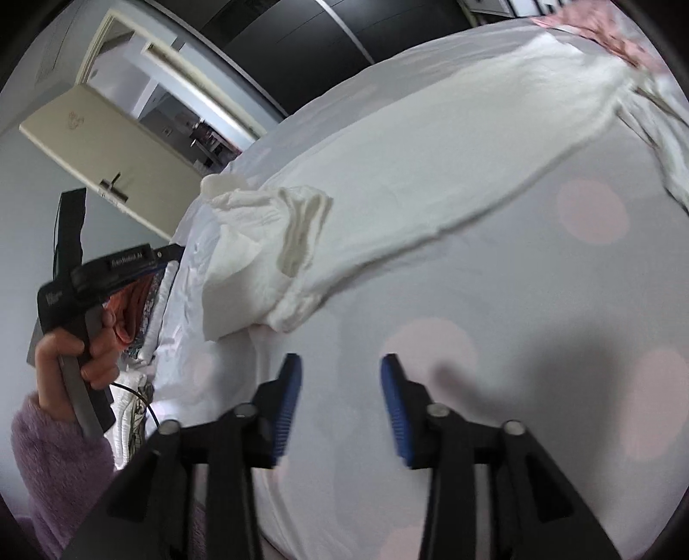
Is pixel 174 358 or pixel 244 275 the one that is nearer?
pixel 244 275

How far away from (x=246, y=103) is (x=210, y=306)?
1.653 metres

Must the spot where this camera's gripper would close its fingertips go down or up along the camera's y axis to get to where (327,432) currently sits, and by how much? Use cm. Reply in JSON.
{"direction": "down", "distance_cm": 7.2}

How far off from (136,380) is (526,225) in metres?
0.672

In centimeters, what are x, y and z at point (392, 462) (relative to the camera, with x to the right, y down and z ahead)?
(3.5, 11.3, 15.0)

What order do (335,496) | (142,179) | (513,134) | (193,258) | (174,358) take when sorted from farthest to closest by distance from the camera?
(142,179), (193,258), (174,358), (513,134), (335,496)

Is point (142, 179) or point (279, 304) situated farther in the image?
point (142, 179)

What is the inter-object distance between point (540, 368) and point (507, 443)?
93 mm

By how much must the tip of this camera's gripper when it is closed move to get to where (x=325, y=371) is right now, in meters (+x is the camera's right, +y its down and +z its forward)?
(-0.014, 0.028, 0.086)

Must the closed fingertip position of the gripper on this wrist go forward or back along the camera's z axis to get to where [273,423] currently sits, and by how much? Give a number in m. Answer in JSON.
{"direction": "back", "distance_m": 0.054}

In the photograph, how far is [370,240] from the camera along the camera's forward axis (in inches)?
8.35

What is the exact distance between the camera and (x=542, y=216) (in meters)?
0.152

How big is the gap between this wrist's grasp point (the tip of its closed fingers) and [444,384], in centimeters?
7.4

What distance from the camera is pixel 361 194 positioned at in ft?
0.939

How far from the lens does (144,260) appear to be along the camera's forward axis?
179mm

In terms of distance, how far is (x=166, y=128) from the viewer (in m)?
3.129

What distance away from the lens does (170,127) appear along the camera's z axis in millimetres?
3160

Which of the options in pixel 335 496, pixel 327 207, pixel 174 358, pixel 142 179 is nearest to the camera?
pixel 335 496

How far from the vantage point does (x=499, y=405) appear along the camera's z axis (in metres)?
0.128

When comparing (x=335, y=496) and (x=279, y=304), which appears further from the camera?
(x=279, y=304)

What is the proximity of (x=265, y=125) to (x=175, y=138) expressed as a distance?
3.046 m

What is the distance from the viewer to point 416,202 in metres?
0.226

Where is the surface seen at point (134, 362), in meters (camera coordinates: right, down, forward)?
(-0.499, 0.167, 0.484)

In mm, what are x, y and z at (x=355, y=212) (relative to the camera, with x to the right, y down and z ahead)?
(15, -88, 279)

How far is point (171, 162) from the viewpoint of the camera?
156.1cm

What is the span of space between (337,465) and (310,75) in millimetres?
1759

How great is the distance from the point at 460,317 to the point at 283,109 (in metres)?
1.805
